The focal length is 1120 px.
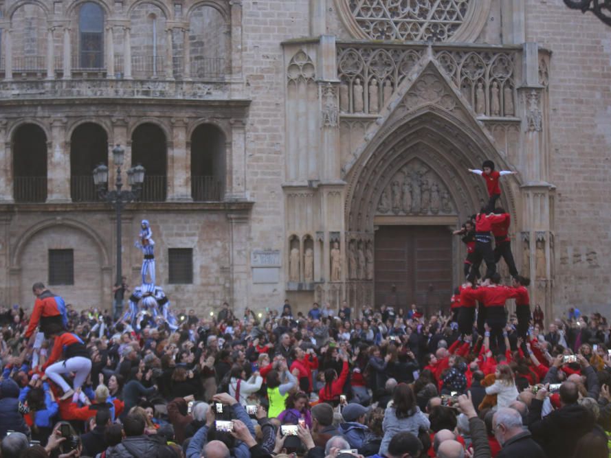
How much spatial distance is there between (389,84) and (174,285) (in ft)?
31.8

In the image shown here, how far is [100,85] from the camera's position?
1386 inches

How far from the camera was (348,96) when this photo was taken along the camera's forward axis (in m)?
36.6

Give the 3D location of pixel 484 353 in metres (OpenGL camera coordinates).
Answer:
(2.93, -2.05, -18.39)

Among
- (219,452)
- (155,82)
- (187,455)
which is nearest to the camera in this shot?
(219,452)

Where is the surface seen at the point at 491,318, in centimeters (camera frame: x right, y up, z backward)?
(308, -148, -1860)

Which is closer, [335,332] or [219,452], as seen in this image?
[219,452]

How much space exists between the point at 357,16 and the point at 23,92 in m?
11.3

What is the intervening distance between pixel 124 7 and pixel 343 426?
26.3 metres

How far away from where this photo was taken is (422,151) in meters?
38.1

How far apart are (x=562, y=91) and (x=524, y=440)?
31460 mm

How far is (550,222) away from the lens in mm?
37830

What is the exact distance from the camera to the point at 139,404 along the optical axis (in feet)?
48.6

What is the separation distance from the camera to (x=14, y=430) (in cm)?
1275

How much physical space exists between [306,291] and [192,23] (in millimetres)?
10981

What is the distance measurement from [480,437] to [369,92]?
1109 inches

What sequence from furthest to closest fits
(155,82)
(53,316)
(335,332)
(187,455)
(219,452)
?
(155,82), (335,332), (53,316), (187,455), (219,452)

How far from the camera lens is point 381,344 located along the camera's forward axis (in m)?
20.0

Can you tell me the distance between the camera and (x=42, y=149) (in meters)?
38.3

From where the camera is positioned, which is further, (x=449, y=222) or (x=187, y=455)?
(x=449, y=222)

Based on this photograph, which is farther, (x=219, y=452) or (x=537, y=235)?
(x=537, y=235)

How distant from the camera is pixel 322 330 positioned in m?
26.7

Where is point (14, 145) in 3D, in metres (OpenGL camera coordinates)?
(-9.62, 2.77, -36.88)
